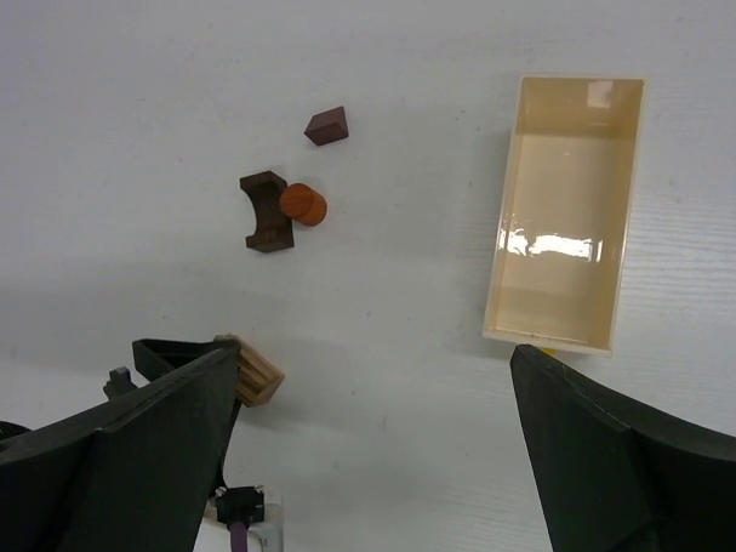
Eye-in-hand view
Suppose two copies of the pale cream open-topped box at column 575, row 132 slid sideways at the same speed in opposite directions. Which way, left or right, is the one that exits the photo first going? right
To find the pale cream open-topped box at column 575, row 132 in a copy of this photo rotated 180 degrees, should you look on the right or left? left
